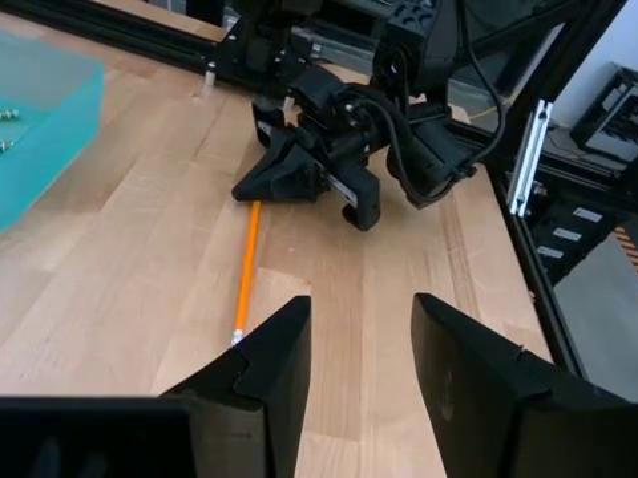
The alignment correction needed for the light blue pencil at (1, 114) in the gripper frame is 30.4 cm left and 3.3 cm up.
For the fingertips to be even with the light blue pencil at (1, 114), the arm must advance 31.1 cm.
